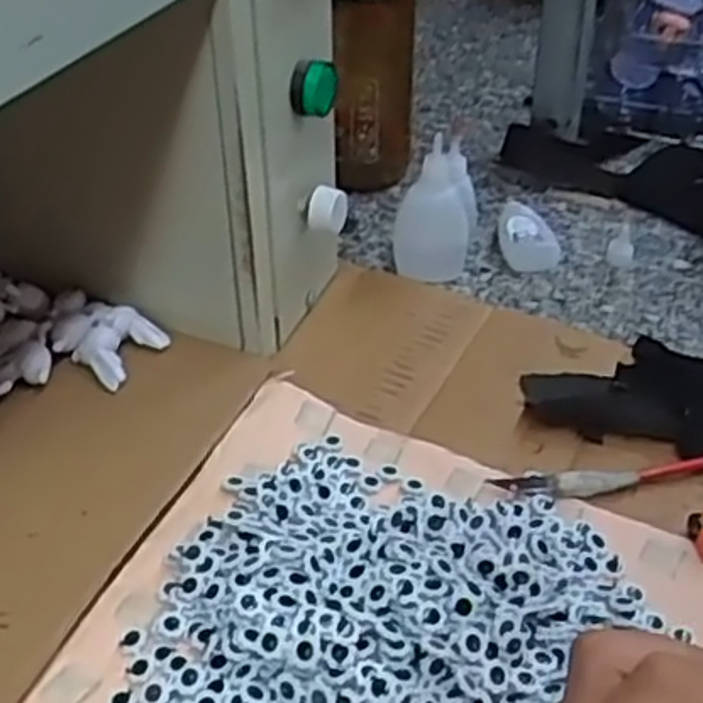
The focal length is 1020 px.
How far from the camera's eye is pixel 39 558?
1.442ft

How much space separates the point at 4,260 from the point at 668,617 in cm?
41.4

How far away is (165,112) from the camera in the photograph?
21.00 inches

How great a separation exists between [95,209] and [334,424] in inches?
7.75

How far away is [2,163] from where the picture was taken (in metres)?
0.56

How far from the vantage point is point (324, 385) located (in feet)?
1.76

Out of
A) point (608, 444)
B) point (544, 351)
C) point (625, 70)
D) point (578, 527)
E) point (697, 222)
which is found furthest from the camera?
point (625, 70)

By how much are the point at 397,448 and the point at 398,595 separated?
11.7 centimetres

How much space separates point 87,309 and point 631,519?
0.30m

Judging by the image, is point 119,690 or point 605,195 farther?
point 605,195

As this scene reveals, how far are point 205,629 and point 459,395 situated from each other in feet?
0.61

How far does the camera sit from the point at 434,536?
16.94 inches

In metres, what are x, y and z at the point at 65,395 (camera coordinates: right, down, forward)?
(-0.145, 0.022, 0.520)

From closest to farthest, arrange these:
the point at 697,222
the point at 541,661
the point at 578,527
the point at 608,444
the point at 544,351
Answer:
the point at 541,661
the point at 578,527
the point at 608,444
the point at 544,351
the point at 697,222

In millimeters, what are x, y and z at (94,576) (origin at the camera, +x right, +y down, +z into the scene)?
(-108, 95, 433)

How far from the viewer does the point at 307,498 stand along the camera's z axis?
1.535 ft

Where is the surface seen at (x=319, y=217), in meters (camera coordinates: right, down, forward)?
(-0.017, -0.071, 0.541)

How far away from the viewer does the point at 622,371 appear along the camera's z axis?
532 millimetres

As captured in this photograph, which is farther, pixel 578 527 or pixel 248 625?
pixel 578 527

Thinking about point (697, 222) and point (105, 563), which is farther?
point (697, 222)

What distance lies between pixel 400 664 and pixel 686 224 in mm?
393

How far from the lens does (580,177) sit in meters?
0.70

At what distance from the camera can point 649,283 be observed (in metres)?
0.62
